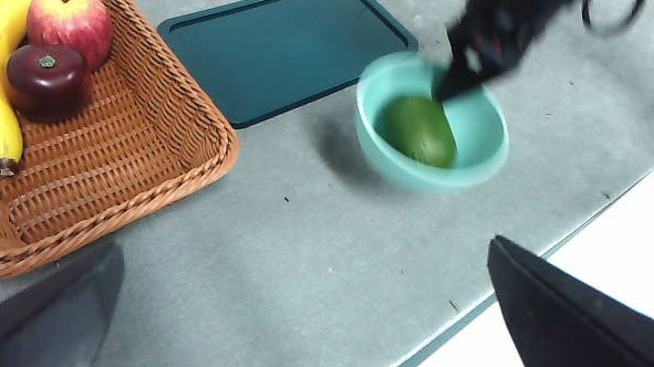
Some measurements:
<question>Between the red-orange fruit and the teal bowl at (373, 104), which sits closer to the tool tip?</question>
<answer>In the comparison of the red-orange fruit and the teal bowl, the gripper's nearest is the teal bowl.</answer>
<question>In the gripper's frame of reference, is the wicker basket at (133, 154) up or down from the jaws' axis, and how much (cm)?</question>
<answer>The up/down move of the end effector in its own frame that lines it up with the wicker basket at (133, 154) is 9.5cm down.</answer>
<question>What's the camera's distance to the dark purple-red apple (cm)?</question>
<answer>Relative to the camera, the dark purple-red apple sits at a depth of 38.7cm.</answer>
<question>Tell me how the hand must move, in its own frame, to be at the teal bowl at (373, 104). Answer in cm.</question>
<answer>In the gripper's own frame, the offset from the fingertips to the teal bowl at (373, 104) is 5.5cm right, 5.7cm down and 30.4cm forward.</answer>
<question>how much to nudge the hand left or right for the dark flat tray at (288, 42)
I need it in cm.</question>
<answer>Laterally, the dark flat tray lies away from the gripper tips by 2.3cm left.</answer>
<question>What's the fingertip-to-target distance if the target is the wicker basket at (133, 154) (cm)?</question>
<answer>The wicker basket lies roughly 33.4cm from the fingertips.</answer>
